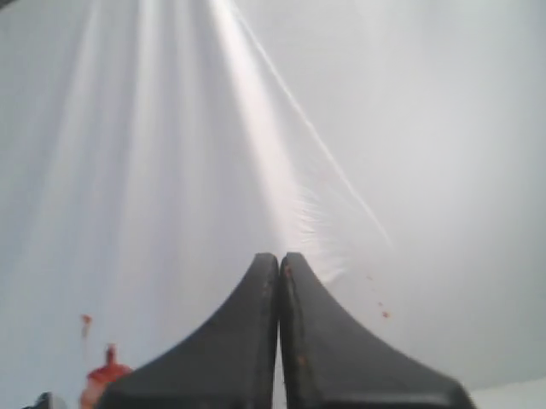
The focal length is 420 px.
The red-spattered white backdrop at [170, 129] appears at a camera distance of seven hundred forty-seven millimetres.
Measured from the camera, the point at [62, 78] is seven hundred seventy-eight millimetres away.
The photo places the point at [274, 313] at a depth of ninety-five millimetres.
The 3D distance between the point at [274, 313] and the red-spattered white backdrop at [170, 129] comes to six hundred ninety millimetres.
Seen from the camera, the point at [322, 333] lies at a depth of seventy-four millimetres.
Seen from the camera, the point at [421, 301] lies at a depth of six hundred eighty-four millimetres.
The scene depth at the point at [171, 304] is seven hundred eighty millimetres.
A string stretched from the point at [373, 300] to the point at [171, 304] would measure three hundred sixty-three millimetres.
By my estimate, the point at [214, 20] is six hundred eighty-one millimetres from the camera.
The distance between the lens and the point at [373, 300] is seven hundred seven millimetres.
